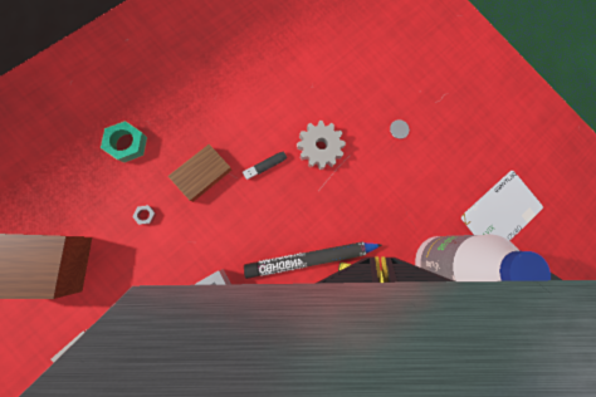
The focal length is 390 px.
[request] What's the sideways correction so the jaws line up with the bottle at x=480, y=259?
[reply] Right by 83 mm.
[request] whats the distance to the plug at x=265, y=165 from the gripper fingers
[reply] 242 mm.
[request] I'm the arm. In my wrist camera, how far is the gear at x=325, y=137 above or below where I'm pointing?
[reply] Up by 15 mm.
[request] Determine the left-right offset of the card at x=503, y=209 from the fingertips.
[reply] Right by 154 mm.
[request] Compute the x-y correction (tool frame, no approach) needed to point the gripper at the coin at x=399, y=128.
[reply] Right by 38 mm, up by 20 mm.
